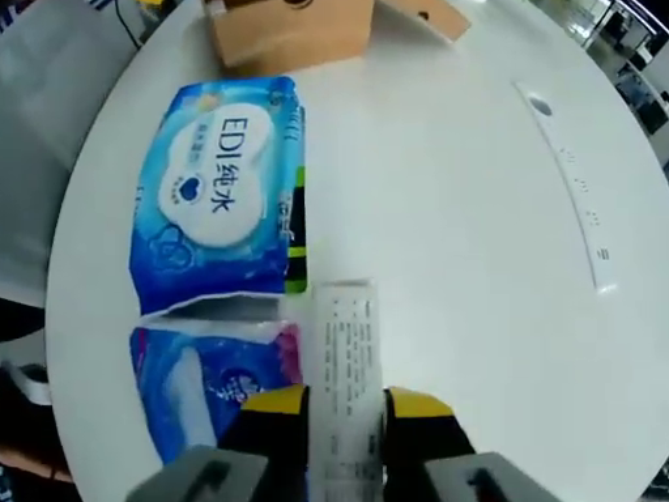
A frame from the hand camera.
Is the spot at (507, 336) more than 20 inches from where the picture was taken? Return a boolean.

false

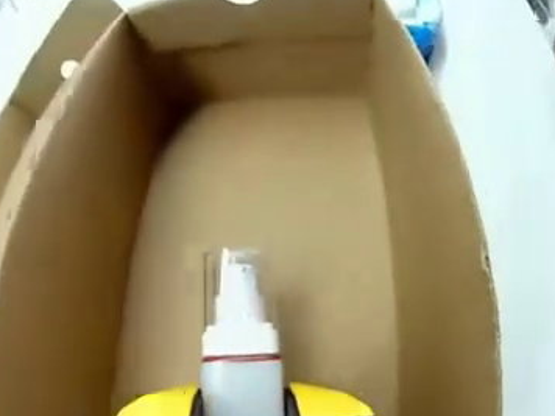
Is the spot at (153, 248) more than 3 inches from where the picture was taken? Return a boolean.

true

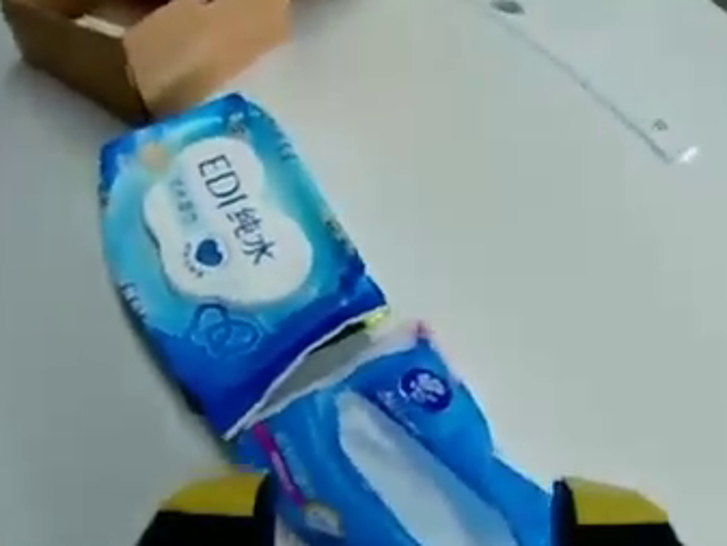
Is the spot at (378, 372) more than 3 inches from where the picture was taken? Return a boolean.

true

